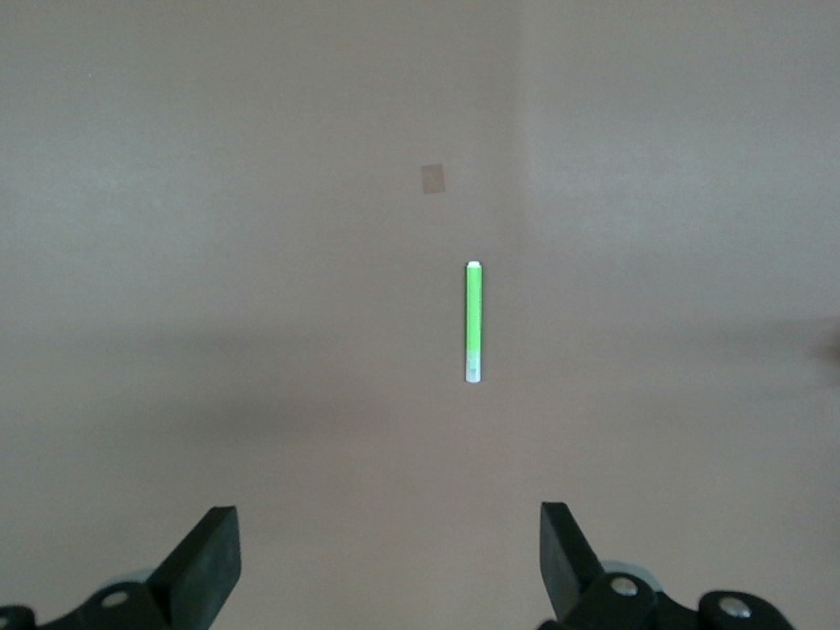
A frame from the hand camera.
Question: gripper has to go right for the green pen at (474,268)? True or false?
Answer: true

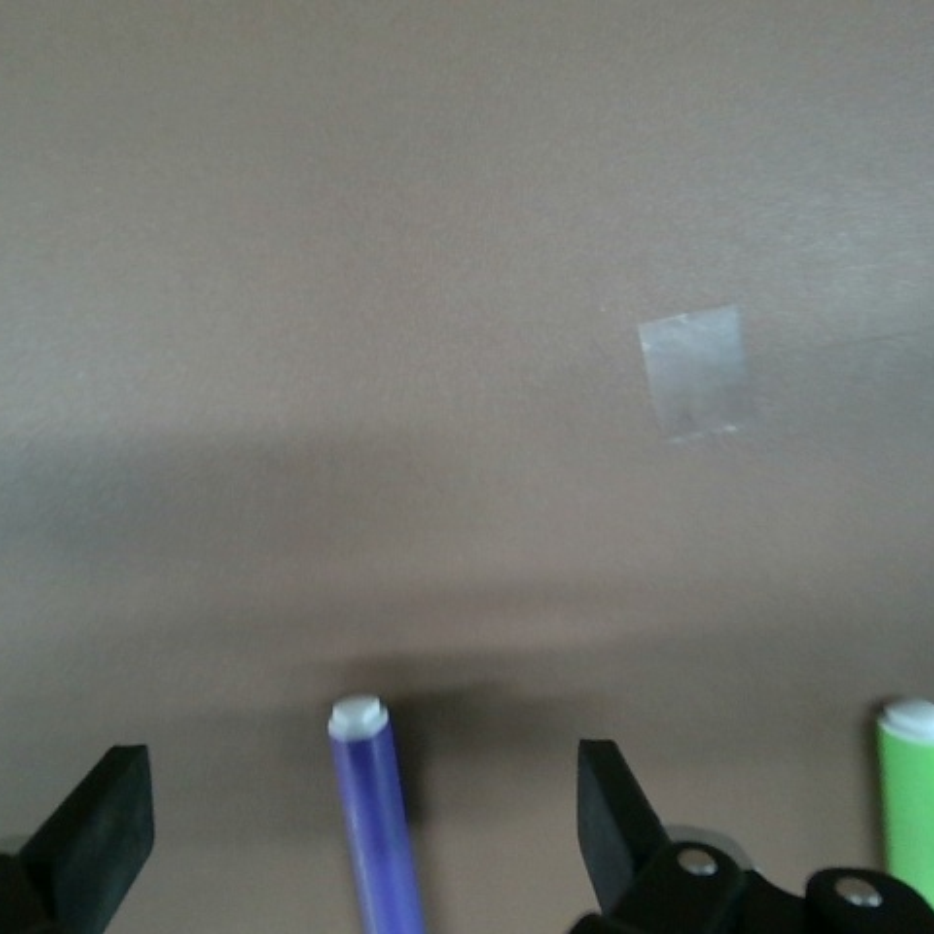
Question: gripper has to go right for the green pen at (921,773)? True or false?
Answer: true

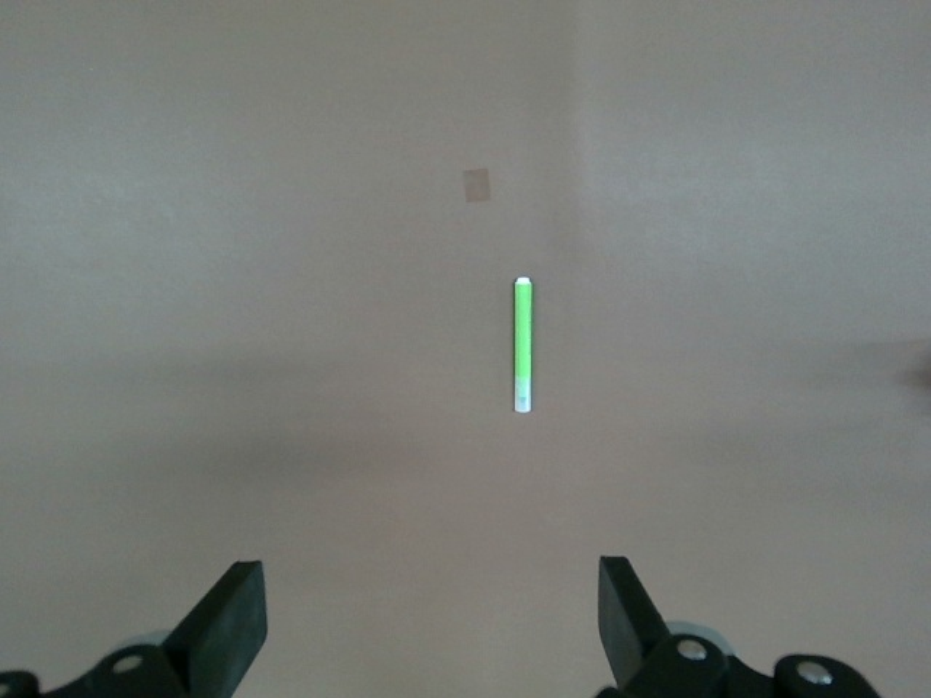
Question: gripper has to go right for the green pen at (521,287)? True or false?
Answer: true

